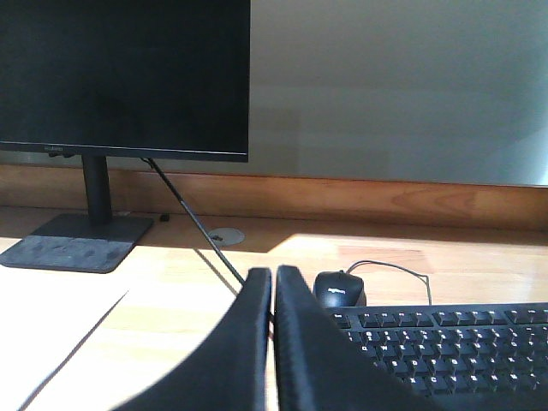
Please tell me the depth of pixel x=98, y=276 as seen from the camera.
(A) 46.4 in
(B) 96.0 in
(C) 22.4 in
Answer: C
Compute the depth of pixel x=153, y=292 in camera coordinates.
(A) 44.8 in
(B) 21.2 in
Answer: B
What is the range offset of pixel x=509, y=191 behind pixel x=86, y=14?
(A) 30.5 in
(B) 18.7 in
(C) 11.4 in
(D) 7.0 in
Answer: D
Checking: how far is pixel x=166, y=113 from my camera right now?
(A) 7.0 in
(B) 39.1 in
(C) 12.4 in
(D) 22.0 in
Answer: D
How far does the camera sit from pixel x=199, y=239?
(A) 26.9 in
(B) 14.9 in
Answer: A
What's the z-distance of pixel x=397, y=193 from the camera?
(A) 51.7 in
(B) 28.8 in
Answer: B
